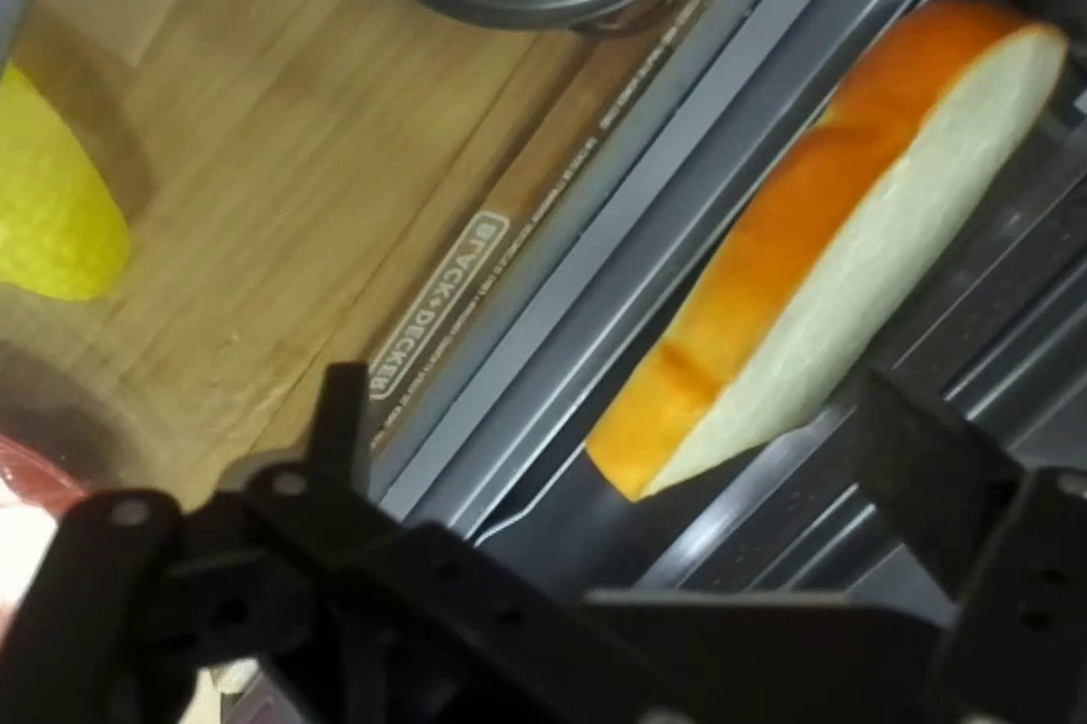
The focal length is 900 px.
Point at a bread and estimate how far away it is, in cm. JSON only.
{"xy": [867, 197], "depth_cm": 19.7}
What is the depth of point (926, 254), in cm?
26.5
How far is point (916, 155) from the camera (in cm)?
19.8
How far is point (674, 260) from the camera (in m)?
0.229
